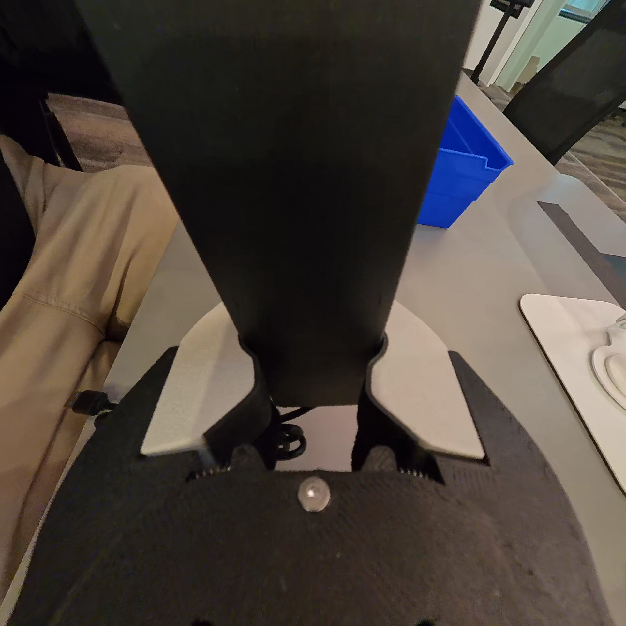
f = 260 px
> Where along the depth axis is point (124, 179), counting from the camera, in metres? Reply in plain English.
About 0.308 m.
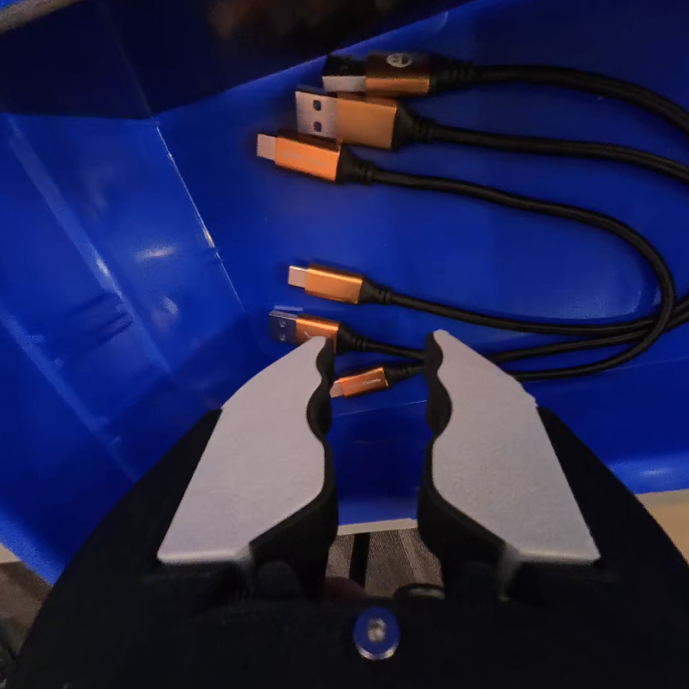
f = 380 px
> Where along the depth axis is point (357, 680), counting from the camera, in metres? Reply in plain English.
About 0.042 m.
